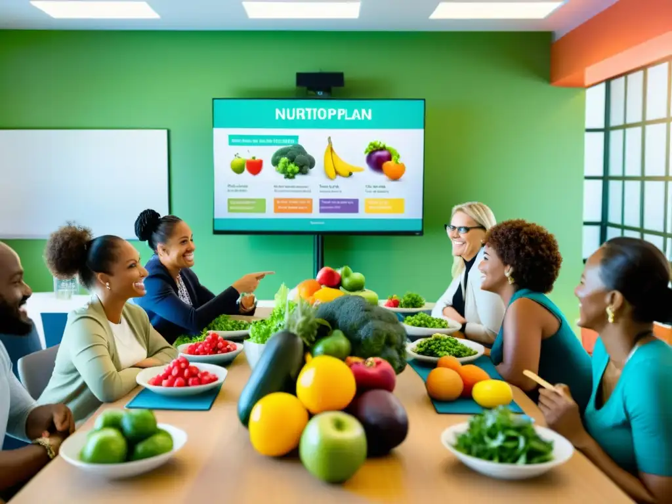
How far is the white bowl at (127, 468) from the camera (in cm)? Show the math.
Edge pixels: (58, 453), (187, 440)
Physical size ≈ 23.8 cm
Size in pixels = √((187 - 58)² + (453 - 440)²) = 130 px
Focal length ≈ 630 px
Distance = focal length · physical size / size in pixels = 630 · 23.8 / 130 = 115.3 cm
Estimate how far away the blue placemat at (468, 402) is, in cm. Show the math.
Edge pixels: (409, 362), (523, 412)
Physical size ≈ 31.1 cm
Size in pixels = √((523 - 409)² + (412 - 362)²) = 124 px
Distance = focal length · physical size / size in pixels = 630 · 31.1 / 124 = 158.0 cm
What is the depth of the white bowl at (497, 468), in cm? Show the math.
Edge pixels: (442, 444), (575, 449)
Physical size ≈ 24.2 cm
Size in pixels = √((575 - 442)² + (449 - 444)²) = 133 px
Distance = focal length · physical size / size in pixels = 630 · 24.2 / 133 = 114.6 cm
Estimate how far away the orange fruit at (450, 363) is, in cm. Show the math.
Edge pixels: (437, 361), (461, 366)
Physical size ≈ 6.8 cm
Size in pixels = √((461 - 437)² + (366 - 361)²) = 25 px
Distance = focal length · physical size / size in pixels = 630 · 6.8 / 25 = 171.4 cm
